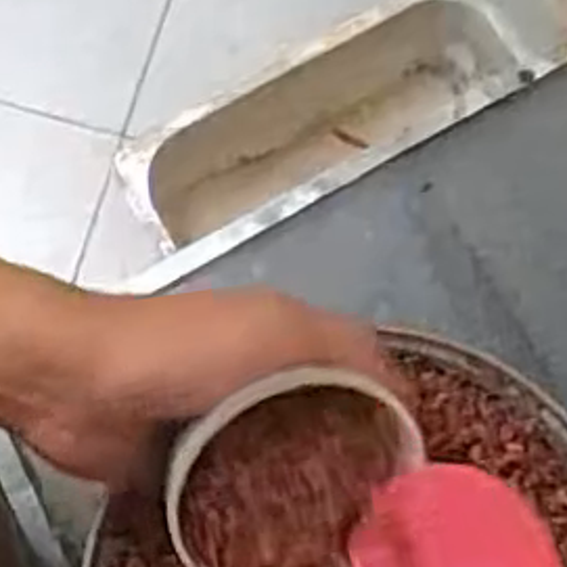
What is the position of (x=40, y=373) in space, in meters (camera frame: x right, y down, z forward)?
(-0.081, 0.030, 0.401)

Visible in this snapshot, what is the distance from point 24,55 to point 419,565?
1.29m

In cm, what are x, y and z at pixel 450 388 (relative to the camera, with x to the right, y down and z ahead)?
(7.4, 4.6, 54.6)

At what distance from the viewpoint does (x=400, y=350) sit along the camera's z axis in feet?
1.80

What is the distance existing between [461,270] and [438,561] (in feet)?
0.86

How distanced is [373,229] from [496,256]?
0.228ft

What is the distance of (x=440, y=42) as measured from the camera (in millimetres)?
1032

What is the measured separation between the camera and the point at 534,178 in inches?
27.11

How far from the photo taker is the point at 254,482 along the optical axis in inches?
16.84

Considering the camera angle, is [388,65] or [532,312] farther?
[388,65]

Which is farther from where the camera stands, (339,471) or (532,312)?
(532,312)

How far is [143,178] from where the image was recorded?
932mm

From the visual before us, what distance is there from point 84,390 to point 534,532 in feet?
0.53

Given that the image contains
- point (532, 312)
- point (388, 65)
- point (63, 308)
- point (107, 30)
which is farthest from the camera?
point (107, 30)

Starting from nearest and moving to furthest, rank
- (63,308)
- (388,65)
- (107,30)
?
(63,308), (388,65), (107,30)

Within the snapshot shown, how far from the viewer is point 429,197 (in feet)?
2.25

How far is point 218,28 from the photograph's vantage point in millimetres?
1607

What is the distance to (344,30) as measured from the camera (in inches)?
37.61

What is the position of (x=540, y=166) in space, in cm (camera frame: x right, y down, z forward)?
(14.5, -6.7, 69.0)

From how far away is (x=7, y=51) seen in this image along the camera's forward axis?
1604mm

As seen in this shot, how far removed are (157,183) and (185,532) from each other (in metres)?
0.64

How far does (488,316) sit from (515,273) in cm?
3.0
